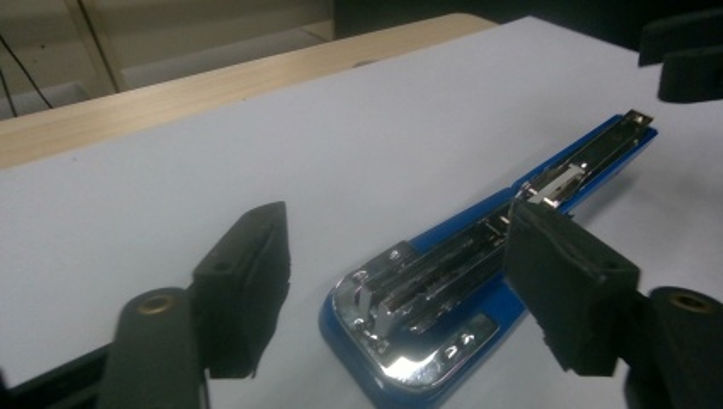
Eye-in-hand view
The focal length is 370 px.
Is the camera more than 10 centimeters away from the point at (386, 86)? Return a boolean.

true

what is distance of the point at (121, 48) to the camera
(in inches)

44.9 inches

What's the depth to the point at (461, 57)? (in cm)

35.6 centimeters

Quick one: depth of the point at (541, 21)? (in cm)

44.9 centimeters

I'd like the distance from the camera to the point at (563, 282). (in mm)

74 millimeters

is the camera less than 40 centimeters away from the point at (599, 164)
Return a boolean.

true

